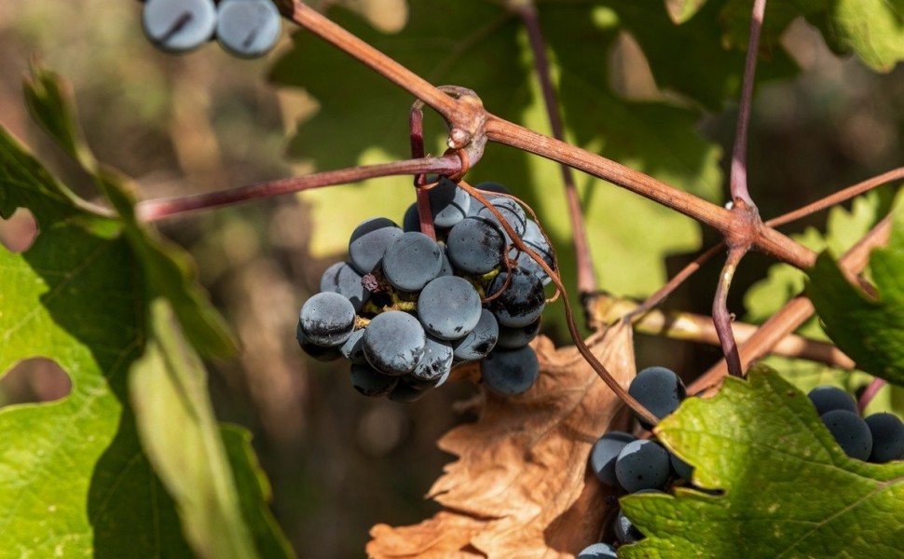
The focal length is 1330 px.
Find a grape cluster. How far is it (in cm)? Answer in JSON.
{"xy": [432, 299], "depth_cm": 27.3}
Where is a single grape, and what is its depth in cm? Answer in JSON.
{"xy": [394, 342], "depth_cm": 27.1}
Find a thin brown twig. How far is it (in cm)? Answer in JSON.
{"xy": [293, 186], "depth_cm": 25.6}
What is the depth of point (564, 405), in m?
0.330
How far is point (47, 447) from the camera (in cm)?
30.8
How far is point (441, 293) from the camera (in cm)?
27.4
